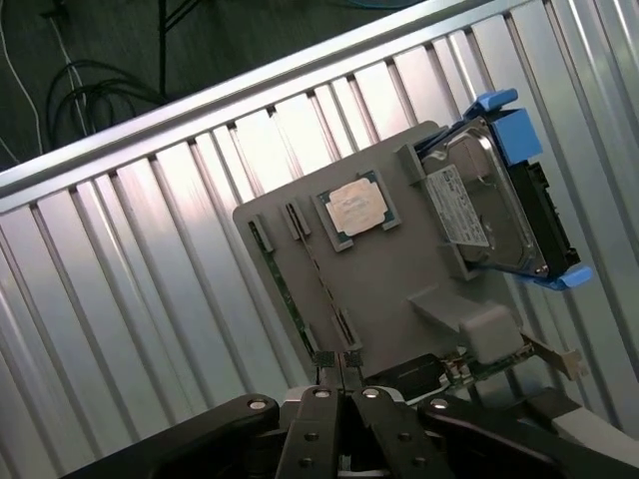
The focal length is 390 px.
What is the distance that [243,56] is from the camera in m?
1.14

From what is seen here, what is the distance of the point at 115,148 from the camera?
1.182ft

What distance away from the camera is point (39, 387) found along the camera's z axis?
1.210 ft

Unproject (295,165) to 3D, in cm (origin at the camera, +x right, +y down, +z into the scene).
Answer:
(-2.2, -7.3, 36.5)

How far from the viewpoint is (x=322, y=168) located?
1.176 feet

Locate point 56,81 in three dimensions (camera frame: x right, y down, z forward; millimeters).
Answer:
(-779, -486, 1156)

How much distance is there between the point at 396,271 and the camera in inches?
14.17

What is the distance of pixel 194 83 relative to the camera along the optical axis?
3.732ft

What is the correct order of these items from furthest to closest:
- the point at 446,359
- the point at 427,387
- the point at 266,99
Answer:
1. the point at 266,99
2. the point at 446,359
3. the point at 427,387

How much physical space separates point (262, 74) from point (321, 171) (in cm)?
10.5

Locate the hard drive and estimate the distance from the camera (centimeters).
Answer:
[489,200], 24.0 centimeters

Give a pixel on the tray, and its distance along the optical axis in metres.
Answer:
(399, 280), 0.360 metres

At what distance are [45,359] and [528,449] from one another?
42.1 cm

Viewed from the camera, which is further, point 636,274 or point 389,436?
point 636,274

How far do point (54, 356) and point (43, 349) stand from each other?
0.01 metres

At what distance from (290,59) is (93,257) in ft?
0.85

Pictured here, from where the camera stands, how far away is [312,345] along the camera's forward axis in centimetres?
34.3

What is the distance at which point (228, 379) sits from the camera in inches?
14.59

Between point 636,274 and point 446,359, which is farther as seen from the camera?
point 636,274
